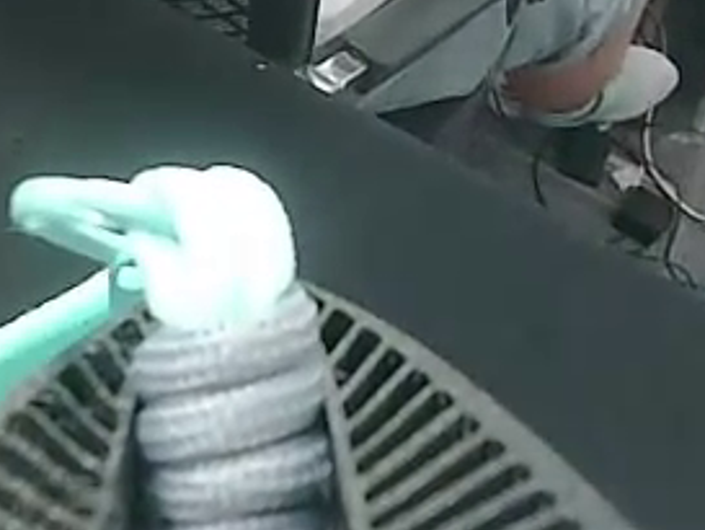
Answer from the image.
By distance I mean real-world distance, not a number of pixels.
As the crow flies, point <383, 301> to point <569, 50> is 87 cm.
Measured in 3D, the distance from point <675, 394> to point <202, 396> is 39 cm.
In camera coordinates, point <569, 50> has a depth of 127 cm.
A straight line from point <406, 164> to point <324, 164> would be 4 cm long.
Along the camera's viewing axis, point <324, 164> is 50 cm out.
